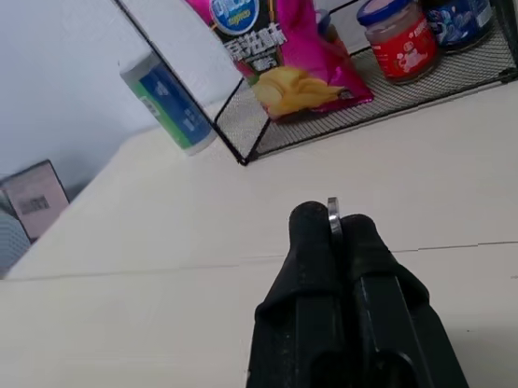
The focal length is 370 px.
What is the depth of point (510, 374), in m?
0.162
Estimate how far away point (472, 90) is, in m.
0.320
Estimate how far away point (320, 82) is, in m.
0.375
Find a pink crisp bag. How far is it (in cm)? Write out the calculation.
Position in the image: (295, 72)
Edges: (237, 66), (314, 10)
Size in the image = √((314 − 237)² + (66 − 10)²) = 95 px
Actual size ≈ 9.5 cm
Depth = focal length × actual size ÷ size in the image = 370 × 9.5 ÷ 95 = 37.0 cm
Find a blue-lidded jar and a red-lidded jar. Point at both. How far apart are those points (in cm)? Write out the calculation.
Blue-lidded jar: at (459, 13), depth ≈ 34.1 cm
Red-lidded jar: at (399, 34), depth ≈ 34.6 cm
Gap across the image ≈ 5.9 cm
Depth gap = 34.6 − 34.1 = 0.5 cm
Total distance = √(gap across the image² + depth gap²) = √(5.9² + 0.5²) = 5.9 cm
